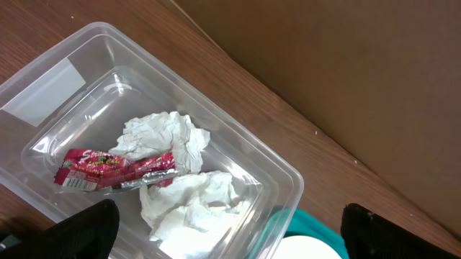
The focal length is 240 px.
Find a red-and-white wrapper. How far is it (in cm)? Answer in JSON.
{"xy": [95, 170], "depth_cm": 28.8}
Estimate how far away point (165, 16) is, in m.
0.413
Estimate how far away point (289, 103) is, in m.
0.434
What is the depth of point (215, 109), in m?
0.284
